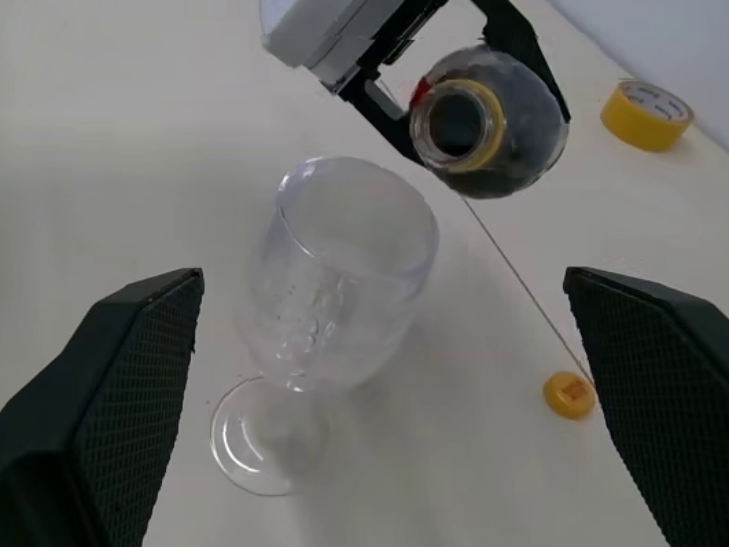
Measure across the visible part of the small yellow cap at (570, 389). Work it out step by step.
True span ≈ 3.0 cm
Endpoints: (570, 373), (570, 419)
Span in pixels = 419 − 373 = 46 px
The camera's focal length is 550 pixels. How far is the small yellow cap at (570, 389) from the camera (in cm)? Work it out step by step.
Depth = focal length × true span / span in pixels = 550 × 3.0 / 46 = 35.9 cm
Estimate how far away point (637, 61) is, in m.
0.712
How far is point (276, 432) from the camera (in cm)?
30.1
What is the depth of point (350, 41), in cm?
18.5
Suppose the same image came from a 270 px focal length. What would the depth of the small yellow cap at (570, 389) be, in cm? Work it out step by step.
Depth = focal length × true span / span in pixels = 270 × 3.0 / 46 = 17.6 cm
